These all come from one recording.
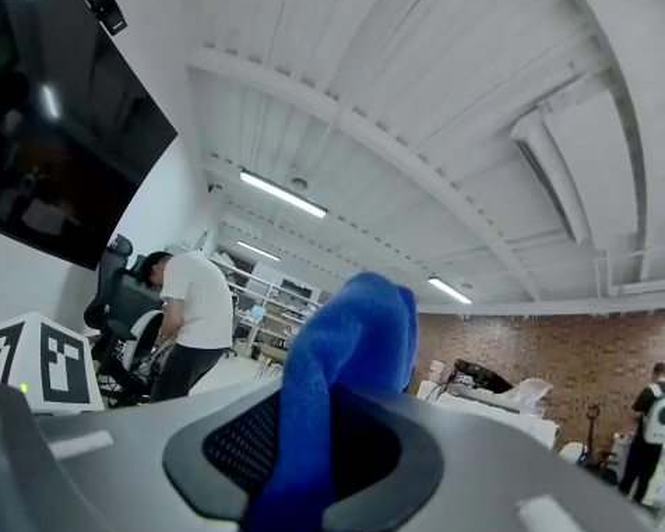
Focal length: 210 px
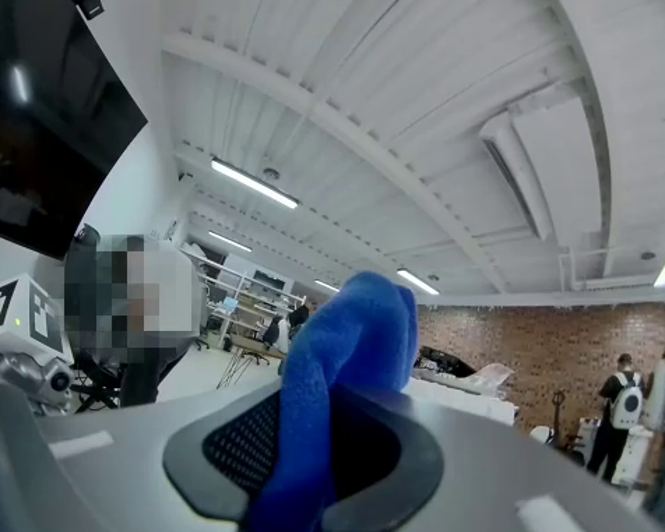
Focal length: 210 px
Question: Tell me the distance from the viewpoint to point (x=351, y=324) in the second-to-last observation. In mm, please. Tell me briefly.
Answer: 97 mm, roughly.

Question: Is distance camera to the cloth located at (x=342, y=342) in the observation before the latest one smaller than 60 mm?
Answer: no

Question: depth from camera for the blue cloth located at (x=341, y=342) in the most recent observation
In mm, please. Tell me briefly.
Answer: Somewhere near 90 mm.

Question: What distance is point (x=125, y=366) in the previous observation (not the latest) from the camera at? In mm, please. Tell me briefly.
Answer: That's 817 mm.

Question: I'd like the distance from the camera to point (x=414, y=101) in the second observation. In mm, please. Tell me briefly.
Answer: Approximately 1413 mm.

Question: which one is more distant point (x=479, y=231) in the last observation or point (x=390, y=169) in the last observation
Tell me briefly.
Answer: The more distant is point (x=479, y=231) in the last observation.

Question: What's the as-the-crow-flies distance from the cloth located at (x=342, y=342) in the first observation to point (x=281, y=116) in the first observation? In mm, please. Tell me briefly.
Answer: 2486 mm or so.

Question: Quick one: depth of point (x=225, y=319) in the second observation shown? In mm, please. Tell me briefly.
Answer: The camera is 3918 mm from point (x=225, y=319) in the second observation shown.

